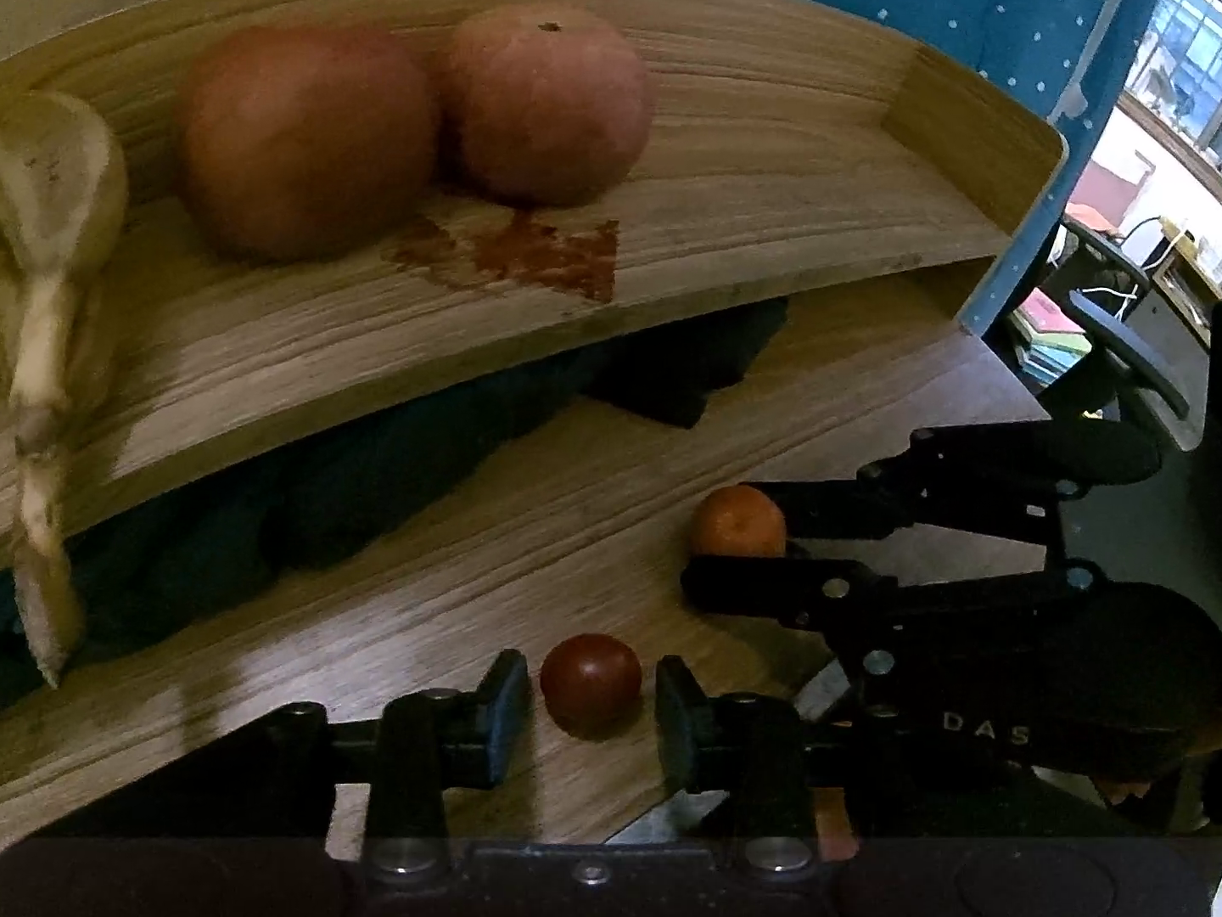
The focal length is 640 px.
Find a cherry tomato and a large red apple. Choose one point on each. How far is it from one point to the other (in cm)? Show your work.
Cherry tomato: at (592, 675), depth: about 15.3 cm
Large red apple: at (545, 88), depth: about 13.2 cm
Difference across the image: about 14.6 cm
Depth difference = 15.3 - 13.2 = 2.1 cm
Straight-line distance = sqrt(difference across the image^2 + depth difference^2) = sqrt(14.6^2 + 2.1^2) = 14.8 cm
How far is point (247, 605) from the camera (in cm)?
15.9
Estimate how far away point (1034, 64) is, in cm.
24.7
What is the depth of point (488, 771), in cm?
10.2
